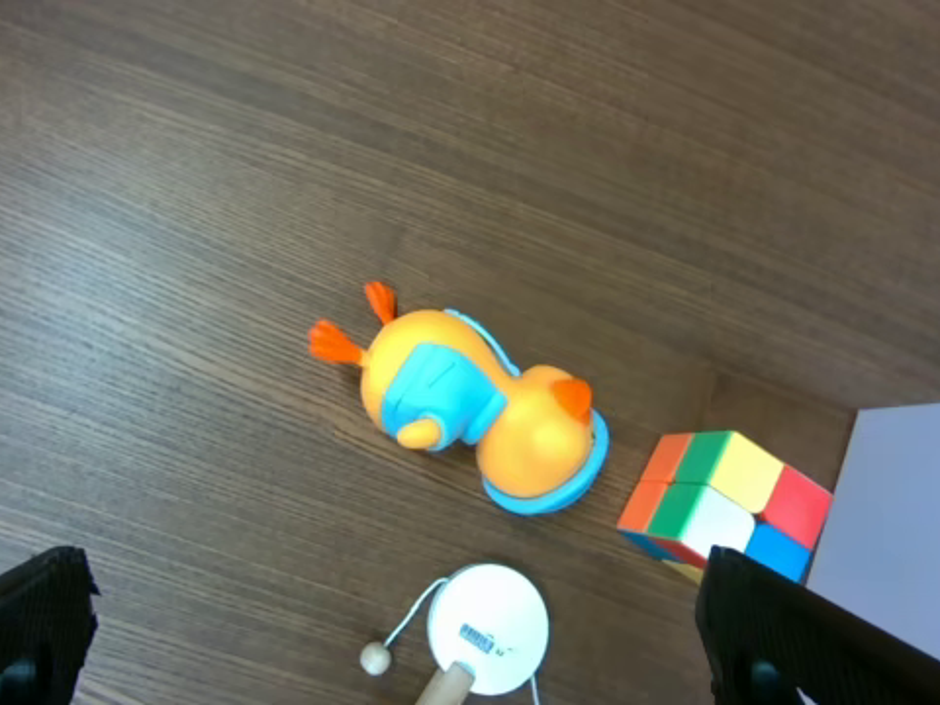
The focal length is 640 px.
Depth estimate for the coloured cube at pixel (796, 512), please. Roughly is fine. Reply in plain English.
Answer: In this image, the depth of the coloured cube at pixel (796, 512) is roughly 9in.
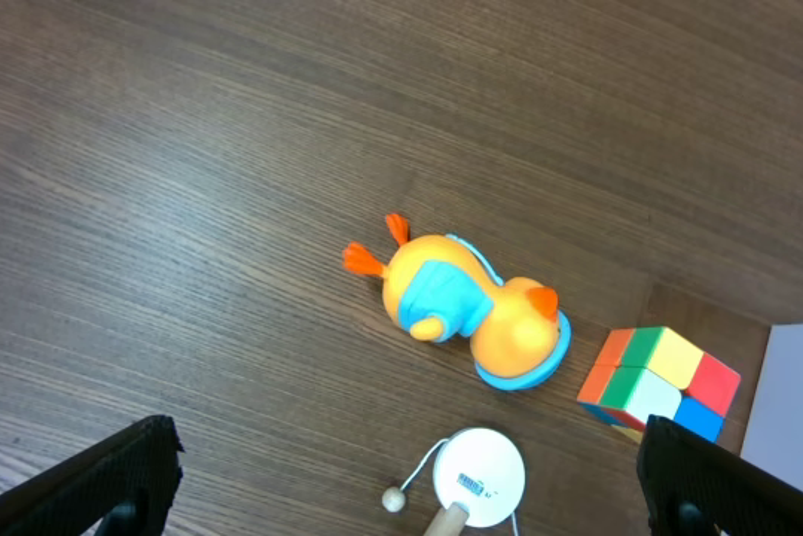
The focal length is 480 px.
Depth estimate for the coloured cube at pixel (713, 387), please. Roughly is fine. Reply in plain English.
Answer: In this image, the depth of the coloured cube at pixel (713, 387) is roughly 9in.
